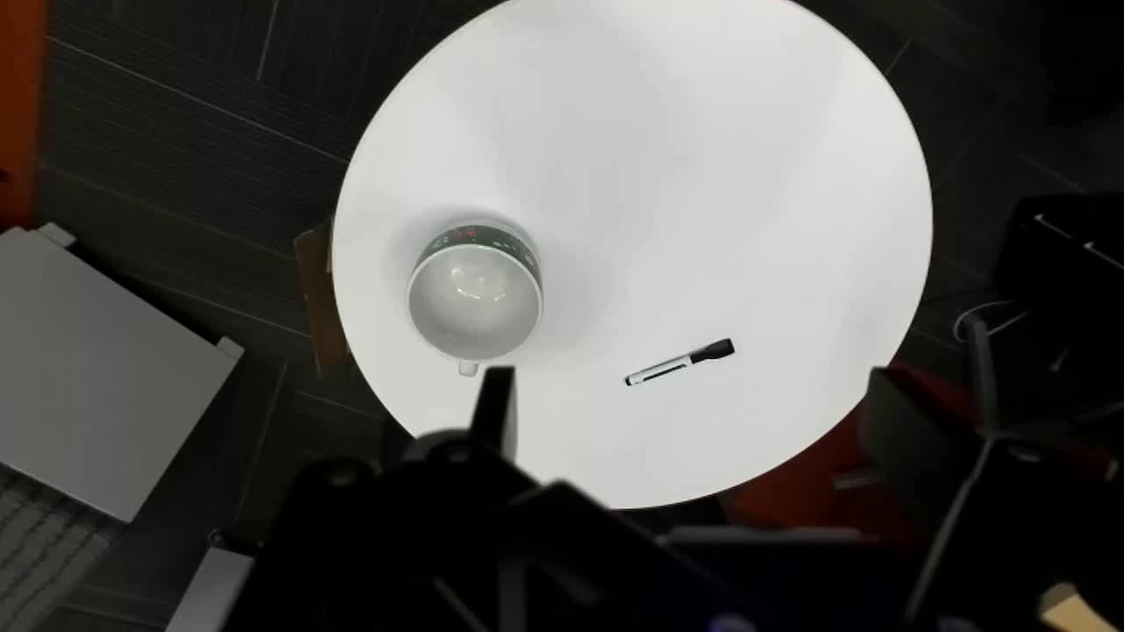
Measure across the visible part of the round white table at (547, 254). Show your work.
True size: about 59.8 cm
Edges: (332, 254), (930, 254)
Size in the image = 930 - 332 = 598 px
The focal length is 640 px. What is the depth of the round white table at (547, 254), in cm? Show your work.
Depth = focal length * true size / size in the image = 640 * 59.8 / 598 = 64.0 cm
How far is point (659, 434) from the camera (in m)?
0.765
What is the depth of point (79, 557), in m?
1.123
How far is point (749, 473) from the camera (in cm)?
80.5
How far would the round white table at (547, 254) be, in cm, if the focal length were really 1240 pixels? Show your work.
Depth = focal length * true size / size in the image = 1240 * 59.8 / 598 = 124.0 cm
